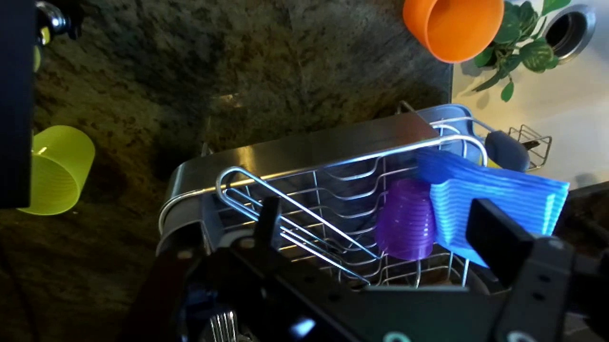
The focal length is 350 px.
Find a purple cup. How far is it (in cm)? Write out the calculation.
Location: (407, 221)
Endpoints: (403, 259), (407, 178)
Size in the image = √((407 − 403)² + (259 − 178)²) = 81 px
Actual size ≈ 10.1 cm
Depth = focal length × actual size ÷ size in the image = 350 × 10.1 ÷ 81 = 43.6 cm
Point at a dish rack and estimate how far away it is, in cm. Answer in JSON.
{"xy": [305, 149], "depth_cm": 36.7}
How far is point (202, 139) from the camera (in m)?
0.439
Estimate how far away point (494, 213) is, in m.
0.139
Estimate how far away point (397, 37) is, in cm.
40.7
